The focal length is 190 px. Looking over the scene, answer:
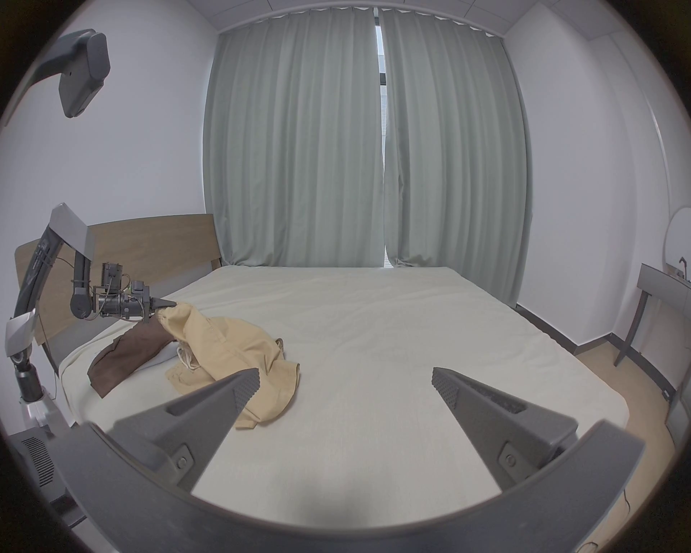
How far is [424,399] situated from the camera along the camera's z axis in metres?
0.350

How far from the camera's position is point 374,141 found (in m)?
1.175

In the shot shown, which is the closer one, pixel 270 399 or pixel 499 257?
pixel 270 399

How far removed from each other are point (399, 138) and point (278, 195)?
1.011 metres

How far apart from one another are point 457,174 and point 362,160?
0.735 meters

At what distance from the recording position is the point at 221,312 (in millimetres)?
723

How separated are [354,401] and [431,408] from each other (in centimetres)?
16.7

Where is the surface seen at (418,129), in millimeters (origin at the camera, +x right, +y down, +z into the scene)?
(532, -1073, 1083)

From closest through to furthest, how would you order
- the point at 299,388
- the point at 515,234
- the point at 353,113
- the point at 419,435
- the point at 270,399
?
the point at 419,435, the point at 270,399, the point at 299,388, the point at 353,113, the point at 515,234

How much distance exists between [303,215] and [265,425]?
4.437 ft

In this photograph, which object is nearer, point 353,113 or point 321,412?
point 321,412

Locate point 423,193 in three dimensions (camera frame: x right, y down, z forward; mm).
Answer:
(581, -615, 1249)

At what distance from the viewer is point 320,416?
12.82 inches

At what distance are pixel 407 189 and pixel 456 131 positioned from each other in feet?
2.112

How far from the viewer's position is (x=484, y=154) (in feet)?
3.594

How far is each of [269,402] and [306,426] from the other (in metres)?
0.089

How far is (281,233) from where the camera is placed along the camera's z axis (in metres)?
1.453

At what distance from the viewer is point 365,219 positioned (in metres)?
1.373

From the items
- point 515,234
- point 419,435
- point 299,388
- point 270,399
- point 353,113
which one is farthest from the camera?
point 515,234

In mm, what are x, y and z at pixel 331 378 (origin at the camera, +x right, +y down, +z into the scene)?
(-34, 252, 426)

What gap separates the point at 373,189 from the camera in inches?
50.56

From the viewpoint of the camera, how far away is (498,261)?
134.4cm

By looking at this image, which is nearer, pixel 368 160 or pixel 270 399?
pixel 270 399
